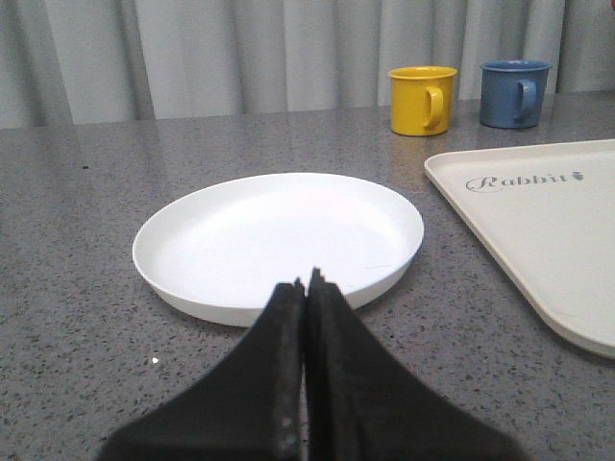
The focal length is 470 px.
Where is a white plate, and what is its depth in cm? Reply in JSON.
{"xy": [214, 252], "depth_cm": 32.0}
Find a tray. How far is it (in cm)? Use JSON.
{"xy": [536, 204], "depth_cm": 35.6}
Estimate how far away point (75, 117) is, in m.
0.698
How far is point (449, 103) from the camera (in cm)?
54.2
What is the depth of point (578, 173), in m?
0.406
